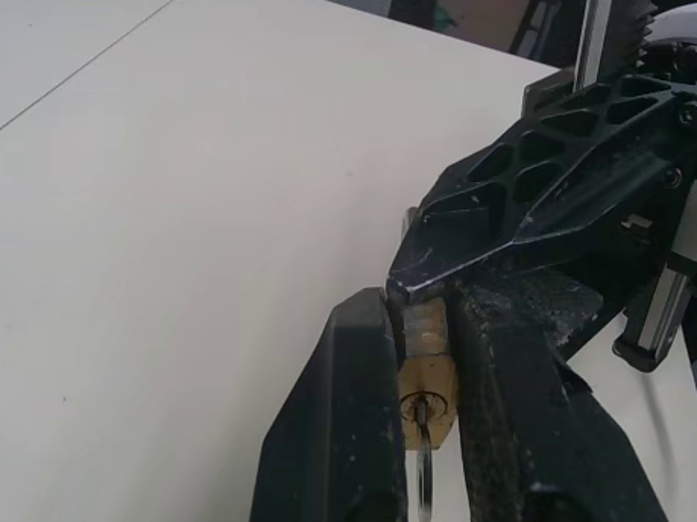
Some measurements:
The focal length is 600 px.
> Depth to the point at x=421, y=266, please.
9.3 cm.
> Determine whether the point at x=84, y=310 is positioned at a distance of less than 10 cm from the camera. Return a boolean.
False
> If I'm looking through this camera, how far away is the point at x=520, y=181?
10.1 cm.
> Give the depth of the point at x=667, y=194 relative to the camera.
11.5 cm.
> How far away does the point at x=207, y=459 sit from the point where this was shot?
22.3 cm.
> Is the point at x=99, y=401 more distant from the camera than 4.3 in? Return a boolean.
True
